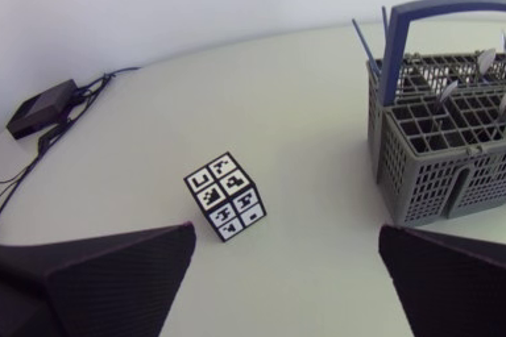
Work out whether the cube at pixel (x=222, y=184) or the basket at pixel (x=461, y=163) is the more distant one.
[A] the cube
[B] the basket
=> A
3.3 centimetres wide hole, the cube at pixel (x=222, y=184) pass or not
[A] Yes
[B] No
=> B
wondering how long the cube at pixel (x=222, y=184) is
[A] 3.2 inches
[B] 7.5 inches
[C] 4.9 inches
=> A
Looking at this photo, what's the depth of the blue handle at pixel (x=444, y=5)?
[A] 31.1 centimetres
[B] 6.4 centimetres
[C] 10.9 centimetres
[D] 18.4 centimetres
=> D
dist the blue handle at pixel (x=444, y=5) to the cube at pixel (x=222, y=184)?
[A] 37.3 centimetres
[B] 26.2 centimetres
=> B
